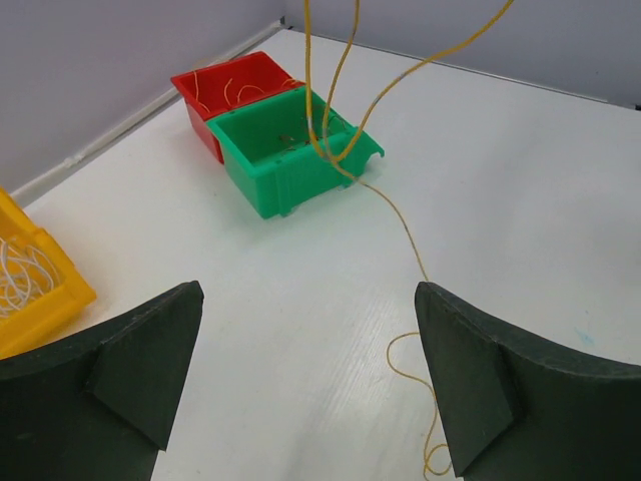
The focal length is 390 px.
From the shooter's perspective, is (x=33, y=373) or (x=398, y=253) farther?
(x=398, y=253)

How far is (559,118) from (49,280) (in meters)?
0.689

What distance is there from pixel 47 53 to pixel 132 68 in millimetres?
123

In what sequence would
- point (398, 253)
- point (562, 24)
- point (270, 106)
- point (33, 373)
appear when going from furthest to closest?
point (562, 24) > point (270, 106) > point (398, 253) > point (33, 373)

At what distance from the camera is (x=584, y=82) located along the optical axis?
2.144 ft

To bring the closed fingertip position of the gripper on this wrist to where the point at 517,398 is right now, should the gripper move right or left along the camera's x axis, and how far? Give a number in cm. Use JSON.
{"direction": "right", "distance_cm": 4.3}

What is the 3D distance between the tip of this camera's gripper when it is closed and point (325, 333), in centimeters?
22.6

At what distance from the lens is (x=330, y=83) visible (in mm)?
657

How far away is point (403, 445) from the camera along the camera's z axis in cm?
30.4

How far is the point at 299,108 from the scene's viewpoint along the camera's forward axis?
511 millimetres

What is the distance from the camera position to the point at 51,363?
0.243 ft

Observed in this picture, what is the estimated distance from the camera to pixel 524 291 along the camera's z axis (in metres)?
0.392

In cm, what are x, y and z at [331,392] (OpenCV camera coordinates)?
(0.6, 12.4, 33.1)

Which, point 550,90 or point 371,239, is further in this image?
point 550,90

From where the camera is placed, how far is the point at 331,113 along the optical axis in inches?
20.36

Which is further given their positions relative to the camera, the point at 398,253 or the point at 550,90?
the point at 550,90

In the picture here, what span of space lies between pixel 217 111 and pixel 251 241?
16.2cm

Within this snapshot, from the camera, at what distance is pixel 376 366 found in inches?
13.56

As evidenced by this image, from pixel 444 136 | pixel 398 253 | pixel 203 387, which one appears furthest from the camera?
pixel 444 136

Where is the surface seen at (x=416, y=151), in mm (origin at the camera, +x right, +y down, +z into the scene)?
(127, -129, 537)

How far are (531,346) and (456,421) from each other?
0.125 ft

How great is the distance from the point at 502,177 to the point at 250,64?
1.260 ft

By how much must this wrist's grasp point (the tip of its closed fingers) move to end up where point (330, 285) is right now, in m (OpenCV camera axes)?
(0.013, 0.023, 0.251)

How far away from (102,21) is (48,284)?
37.2 cm

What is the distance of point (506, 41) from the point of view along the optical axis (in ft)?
2.202

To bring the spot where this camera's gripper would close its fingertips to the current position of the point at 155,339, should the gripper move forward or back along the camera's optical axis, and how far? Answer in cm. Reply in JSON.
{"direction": "back", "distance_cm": 3.9}

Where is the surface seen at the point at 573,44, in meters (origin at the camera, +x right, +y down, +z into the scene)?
(0.405, -0.326, 0.628)
